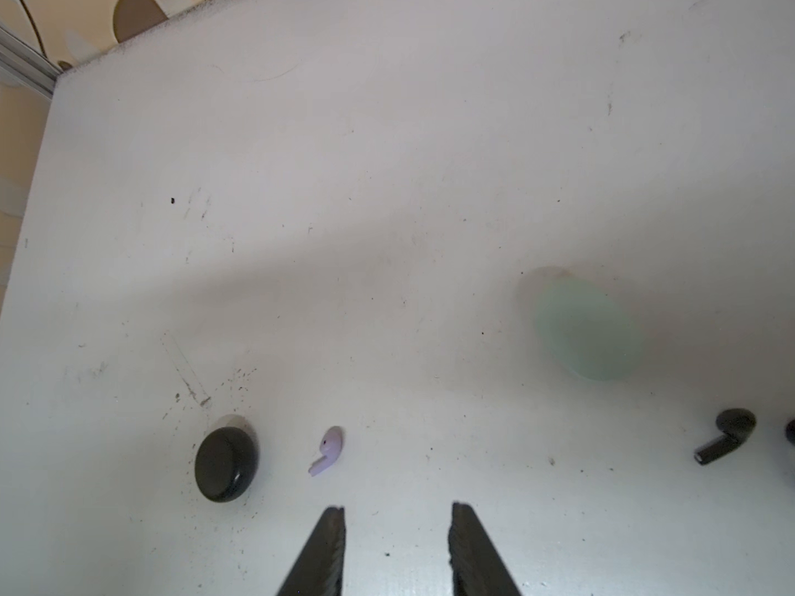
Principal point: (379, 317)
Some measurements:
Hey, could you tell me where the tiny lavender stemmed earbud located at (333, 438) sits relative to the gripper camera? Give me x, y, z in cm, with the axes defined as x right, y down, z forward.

[-4.4, 8.2, 26.2]

